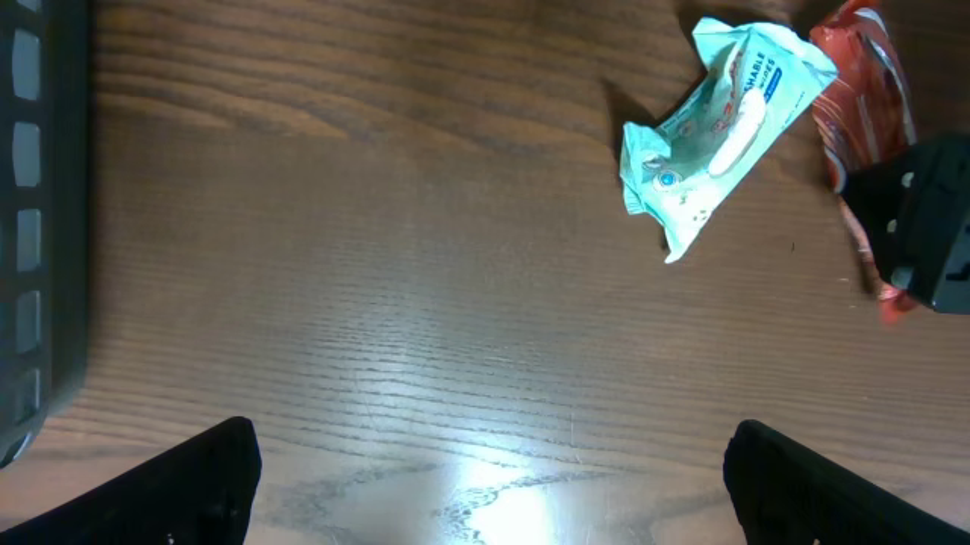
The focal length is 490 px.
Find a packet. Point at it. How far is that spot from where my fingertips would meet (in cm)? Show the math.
Where the fingertips would meet: pixel (484, 447), depth ≈ 9.5 cm
Packet: pixel (688, 158), depth ≈ 23.9 cm
Ahead = object depth - fingertip depth = 23.9 - 9.5 = 14.4 cm
Right of the fingertips ≈ 9.8 cm
Down from the fingertips ≈ -9.0 cm
Total distance = √(ahead² + right² + down²) = √(14.4² + 9.8² + (-9.0)²) = 19.6 cm
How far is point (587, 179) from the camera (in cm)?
27.3
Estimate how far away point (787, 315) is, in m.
0.288
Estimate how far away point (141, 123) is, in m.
0.260
